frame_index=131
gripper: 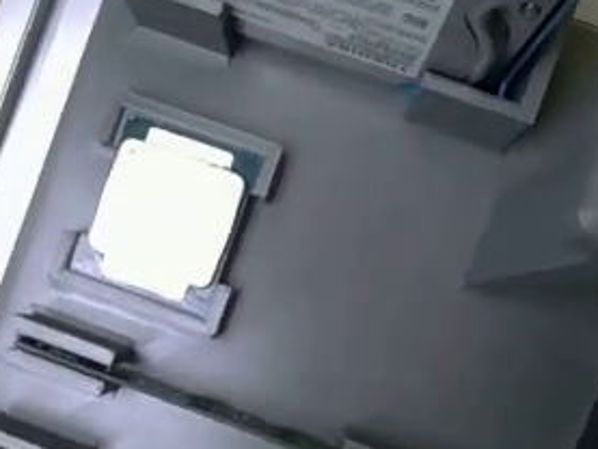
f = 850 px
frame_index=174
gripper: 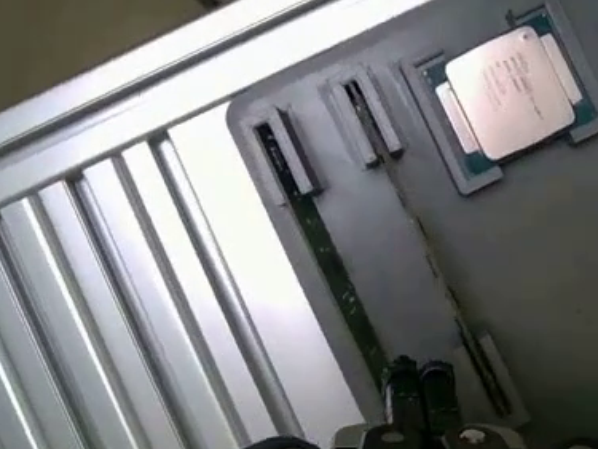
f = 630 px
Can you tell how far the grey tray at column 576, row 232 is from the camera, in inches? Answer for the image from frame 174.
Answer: About 9.3 inches.
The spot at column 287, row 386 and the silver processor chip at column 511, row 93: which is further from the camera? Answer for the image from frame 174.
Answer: The spot at column 287, row 386.
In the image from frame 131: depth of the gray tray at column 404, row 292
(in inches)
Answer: About 10.8 inches.
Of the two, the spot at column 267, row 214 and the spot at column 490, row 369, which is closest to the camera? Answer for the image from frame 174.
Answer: The spot at column 490, row 369.
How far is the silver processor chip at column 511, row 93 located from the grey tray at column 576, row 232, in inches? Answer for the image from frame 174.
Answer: About 2.4 inches.
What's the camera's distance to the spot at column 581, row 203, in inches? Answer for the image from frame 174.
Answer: About 9.3 inches.
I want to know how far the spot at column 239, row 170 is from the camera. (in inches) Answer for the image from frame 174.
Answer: About 10.4 inches.
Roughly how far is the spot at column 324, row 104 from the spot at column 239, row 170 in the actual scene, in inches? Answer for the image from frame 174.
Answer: About 1.8 inches.
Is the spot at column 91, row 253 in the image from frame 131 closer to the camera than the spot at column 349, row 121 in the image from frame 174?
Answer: No.
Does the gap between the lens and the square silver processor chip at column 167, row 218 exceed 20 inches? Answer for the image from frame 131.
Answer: No.
